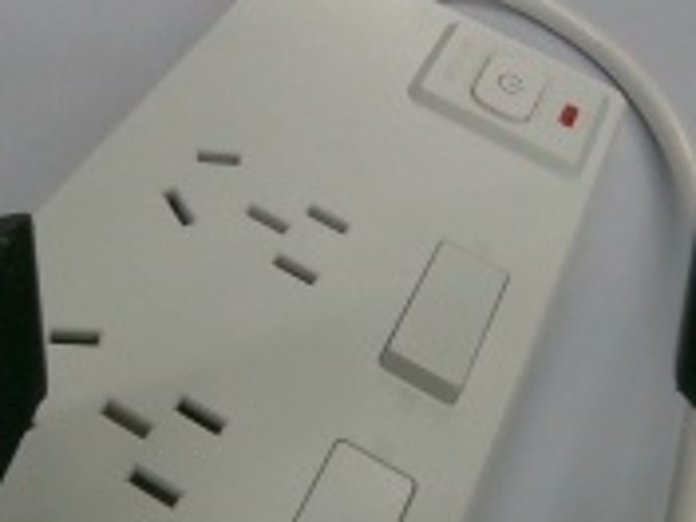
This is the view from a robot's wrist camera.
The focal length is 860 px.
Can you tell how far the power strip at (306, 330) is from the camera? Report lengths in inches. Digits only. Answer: 5.6
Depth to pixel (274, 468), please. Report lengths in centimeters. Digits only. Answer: 12.9
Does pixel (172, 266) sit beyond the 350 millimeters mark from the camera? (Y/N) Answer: N.
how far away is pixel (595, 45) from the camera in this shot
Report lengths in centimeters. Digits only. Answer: 23.2
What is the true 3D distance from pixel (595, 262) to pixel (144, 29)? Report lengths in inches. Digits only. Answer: 4.7
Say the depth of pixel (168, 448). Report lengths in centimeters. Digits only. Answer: 12.7
